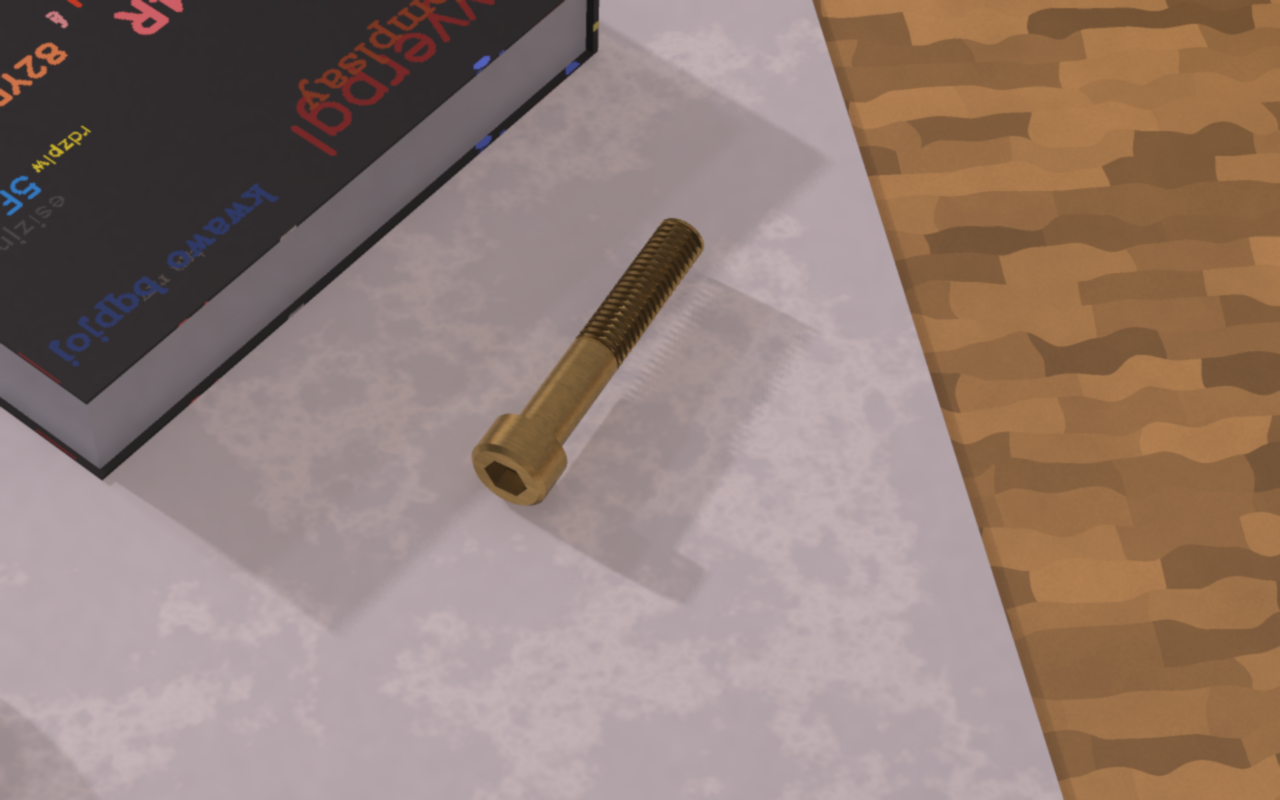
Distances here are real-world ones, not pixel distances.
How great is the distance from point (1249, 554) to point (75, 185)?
0.887ft

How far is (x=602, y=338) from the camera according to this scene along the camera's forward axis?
63.0 centimetres

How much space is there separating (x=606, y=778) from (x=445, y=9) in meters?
0.20

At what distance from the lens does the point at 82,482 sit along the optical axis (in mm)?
620

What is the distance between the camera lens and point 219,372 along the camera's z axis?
638 millimetres

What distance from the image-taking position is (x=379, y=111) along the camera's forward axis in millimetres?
651

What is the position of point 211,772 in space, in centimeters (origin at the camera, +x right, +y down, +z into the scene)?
(-8.6, 7.5, 57.7)

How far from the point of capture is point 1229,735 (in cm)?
59.1

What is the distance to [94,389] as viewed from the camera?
0.60 m

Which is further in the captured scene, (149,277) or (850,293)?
(850,293)

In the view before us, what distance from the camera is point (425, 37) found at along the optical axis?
666 millimetres

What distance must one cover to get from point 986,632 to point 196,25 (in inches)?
9.12

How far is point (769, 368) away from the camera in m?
0.65

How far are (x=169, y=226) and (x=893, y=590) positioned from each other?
177 millimetres

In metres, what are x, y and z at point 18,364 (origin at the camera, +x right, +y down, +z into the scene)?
(-0.133, -0.008, 0.613)

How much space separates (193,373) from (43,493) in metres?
0.04

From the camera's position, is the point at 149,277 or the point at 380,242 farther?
the point at 380,242

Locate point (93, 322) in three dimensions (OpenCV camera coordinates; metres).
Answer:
(-0.117, -0.017, 0.611)

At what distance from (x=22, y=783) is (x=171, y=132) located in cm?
15.6

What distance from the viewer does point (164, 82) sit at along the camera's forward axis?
2.148 ft
